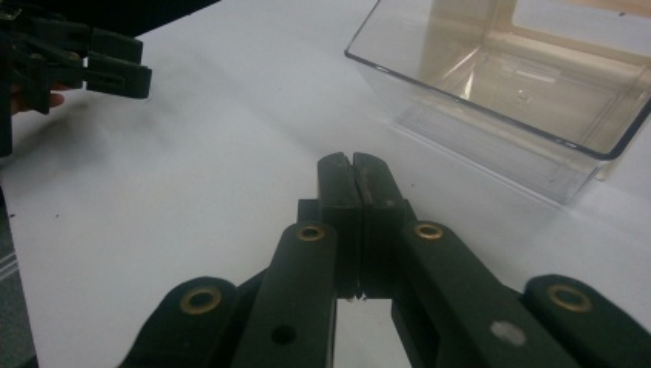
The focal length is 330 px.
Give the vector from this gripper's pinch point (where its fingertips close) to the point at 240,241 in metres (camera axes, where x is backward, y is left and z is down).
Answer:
(-0.088, 0.060, 0.028)

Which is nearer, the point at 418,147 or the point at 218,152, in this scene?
the point at 418,147

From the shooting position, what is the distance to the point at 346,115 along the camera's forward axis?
0.261 meters

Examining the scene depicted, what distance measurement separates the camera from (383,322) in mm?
160

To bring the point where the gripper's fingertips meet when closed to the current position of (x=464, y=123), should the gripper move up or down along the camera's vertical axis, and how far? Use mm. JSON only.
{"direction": "up", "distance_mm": 49}

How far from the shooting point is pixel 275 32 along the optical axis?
0.366 metres

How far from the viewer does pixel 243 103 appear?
0.288 meters

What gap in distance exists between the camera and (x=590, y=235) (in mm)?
174

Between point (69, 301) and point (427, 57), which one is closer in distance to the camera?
point (69, 301)

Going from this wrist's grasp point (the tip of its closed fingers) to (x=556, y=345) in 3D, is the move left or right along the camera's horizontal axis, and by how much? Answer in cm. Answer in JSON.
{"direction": "right", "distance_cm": 2.3}

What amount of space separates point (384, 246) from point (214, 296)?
4.2 cm

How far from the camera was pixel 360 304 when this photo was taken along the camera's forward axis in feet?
0.548

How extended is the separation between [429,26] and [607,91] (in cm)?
13.8

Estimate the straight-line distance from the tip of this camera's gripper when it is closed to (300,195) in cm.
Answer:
10.6

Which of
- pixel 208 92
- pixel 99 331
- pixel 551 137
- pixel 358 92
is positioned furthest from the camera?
pixel 208 92

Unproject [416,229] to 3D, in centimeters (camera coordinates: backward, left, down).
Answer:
(-7.5, -2.1, 1.0)

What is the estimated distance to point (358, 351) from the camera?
15.4cm

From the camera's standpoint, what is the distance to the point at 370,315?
0.163m

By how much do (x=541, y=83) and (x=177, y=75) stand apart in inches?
12.79

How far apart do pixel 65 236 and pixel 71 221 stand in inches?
0.50

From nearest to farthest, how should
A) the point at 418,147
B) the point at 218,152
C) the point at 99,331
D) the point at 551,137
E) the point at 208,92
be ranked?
the point at 551,137 < the point at 99,331 < the point at 418,147 < the point at 218,152 < the point at 208,92

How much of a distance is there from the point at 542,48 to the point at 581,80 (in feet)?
0.162

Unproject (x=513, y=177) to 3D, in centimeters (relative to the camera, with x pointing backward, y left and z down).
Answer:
(-20.3, -11.5, -0.4)

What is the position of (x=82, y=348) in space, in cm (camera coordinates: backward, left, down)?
(-17.2, 12.6, 8.6)

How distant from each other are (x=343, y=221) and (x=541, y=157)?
181 millimetres

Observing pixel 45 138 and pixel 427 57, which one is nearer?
pixel 427 57

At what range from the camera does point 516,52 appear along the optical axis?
28.0 centimetres
